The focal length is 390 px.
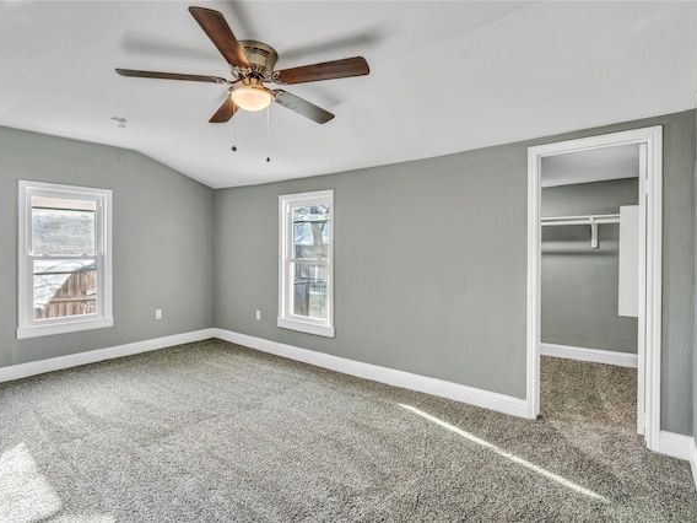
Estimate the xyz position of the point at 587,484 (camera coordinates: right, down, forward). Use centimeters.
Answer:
(133, 124, 224)

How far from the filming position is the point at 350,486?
85.7 inches

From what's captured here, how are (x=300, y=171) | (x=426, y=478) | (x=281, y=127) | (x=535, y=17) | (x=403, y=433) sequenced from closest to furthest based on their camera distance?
(x=535, y=17)
(x=426, y=478)
(x=403, y=433)
(x=281, y=127)
(x=300, y=171)

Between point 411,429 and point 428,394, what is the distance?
739 millimetres

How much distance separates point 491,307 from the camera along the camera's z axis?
3277 mm

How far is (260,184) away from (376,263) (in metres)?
2.04

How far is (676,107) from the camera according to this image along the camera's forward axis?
97.3 inches

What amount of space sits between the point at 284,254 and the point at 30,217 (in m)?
2.63

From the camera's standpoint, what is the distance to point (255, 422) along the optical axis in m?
2.95

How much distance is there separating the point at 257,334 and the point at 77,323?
1992 millimetres

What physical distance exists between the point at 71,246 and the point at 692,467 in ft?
18.2

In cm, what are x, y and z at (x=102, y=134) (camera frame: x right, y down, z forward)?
(-249, -128, 391)

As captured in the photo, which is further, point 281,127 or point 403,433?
point 281,127

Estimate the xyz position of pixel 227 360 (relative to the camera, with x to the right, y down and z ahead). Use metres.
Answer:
(-1.41, 1.15, 4.54)

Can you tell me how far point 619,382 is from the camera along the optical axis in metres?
3.95

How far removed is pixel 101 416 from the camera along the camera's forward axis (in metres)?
2.99

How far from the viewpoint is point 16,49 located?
212cm

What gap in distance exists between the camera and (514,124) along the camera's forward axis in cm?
288

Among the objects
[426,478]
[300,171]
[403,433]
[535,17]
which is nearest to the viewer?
[535,17]

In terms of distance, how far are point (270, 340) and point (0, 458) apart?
9.32ft

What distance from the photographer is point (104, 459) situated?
238 cm

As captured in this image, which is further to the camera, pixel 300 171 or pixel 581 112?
pixel 300 171
